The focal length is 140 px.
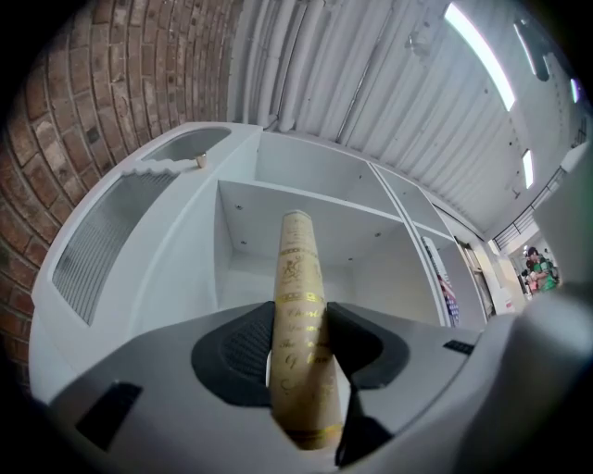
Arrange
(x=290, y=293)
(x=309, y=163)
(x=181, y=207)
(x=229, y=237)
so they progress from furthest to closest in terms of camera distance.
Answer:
(x=309, y=163), (x=229, y=237), (x=181, y=207), (x=290, y=293)

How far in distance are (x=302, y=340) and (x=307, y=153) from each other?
20.41 inches

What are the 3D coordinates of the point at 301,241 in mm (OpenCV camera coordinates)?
(4, 4, 129)

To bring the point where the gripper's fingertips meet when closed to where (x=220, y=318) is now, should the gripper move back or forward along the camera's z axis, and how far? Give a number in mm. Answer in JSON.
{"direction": "back", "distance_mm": 48}

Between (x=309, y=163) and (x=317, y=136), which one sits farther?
(x=317, y=136)

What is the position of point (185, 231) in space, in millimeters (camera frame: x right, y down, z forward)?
(-139, -6, 147)

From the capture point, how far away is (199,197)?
0.166 metres

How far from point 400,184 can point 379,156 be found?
1.163 meters

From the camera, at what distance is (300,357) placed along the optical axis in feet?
0.225

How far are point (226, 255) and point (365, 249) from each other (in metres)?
0.361

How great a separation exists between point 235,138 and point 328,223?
0.998 feet

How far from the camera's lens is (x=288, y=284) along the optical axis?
102mm

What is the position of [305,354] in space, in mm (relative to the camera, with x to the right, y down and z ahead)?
(5, 72, 70)

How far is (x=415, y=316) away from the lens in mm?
193

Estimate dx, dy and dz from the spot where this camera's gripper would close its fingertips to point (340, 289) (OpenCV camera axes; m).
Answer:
(0.121, 0.106, 0.285)

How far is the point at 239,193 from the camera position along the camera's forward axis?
9.00 inches

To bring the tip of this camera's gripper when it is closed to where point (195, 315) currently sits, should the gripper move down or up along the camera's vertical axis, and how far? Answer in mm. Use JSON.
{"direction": "down", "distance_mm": 77}

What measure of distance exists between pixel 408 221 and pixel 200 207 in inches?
16.12

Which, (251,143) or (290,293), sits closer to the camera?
(290,293)

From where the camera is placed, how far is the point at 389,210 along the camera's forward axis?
31.9 centimetres

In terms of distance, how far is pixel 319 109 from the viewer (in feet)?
3.313

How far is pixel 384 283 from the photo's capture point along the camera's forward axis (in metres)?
0.294

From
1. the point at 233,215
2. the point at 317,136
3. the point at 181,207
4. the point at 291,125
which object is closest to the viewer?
the point at 181,207

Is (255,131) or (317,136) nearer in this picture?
(255,131)

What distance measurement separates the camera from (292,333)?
80mm

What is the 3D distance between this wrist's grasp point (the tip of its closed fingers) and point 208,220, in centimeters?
19.5

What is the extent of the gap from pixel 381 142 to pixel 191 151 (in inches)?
65.87
